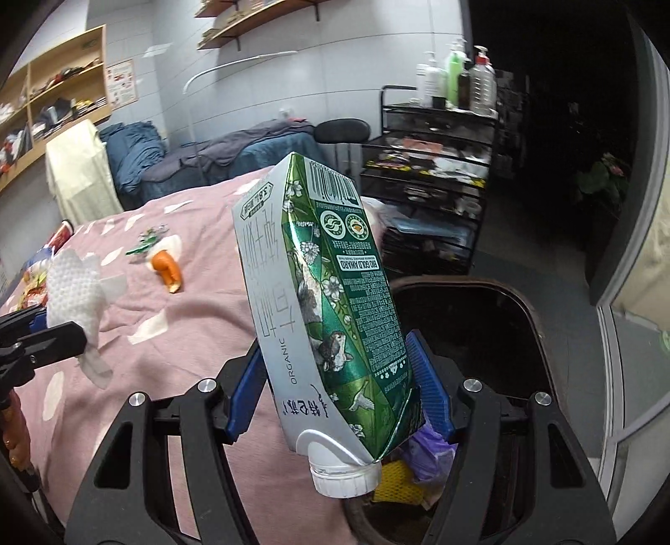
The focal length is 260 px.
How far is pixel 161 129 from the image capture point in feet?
7.01

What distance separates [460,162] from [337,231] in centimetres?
59.2

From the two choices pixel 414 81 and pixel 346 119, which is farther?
pixel 346 119

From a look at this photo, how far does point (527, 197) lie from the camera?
6.853 ft

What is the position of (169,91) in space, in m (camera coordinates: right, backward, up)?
(-1.814, -1.778, 1.905)

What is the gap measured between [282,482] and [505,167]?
319.3 cm

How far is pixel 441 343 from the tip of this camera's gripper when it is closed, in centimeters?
29.1

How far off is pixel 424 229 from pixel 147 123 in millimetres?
2873

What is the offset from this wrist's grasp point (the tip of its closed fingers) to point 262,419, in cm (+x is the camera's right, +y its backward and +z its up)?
(-4.9, -0.6, -5.5)

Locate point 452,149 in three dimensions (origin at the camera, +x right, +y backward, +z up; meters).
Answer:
(0.293, -0.576, 0.316)

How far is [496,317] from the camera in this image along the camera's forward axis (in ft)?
0.97

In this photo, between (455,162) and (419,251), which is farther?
(419,251)

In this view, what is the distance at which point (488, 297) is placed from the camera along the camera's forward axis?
29.2 centimetres

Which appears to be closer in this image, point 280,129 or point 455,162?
point 455,162

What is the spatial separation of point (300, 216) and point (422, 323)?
298 mm

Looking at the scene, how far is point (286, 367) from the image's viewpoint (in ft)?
0.27

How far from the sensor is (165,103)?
6.307 feet

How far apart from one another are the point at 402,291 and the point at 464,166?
0.43m

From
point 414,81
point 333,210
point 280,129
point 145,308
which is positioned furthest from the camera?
point 280,129

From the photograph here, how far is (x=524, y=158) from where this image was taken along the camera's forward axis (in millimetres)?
2323

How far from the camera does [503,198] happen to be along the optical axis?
2.05 m

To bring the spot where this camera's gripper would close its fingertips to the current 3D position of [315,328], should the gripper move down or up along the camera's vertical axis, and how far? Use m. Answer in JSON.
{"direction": "up", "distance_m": 0.019}

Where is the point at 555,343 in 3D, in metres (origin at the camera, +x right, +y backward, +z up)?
(0.977, -0.831, -0.329)

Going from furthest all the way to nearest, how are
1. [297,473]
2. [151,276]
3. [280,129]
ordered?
[280,129]
[151,276]
[297,473]

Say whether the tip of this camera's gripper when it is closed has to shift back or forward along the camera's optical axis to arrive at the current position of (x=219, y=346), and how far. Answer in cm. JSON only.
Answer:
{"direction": "forward", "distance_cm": 4.3}

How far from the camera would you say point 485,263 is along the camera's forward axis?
1.33 meters

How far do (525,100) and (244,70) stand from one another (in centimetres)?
277.6
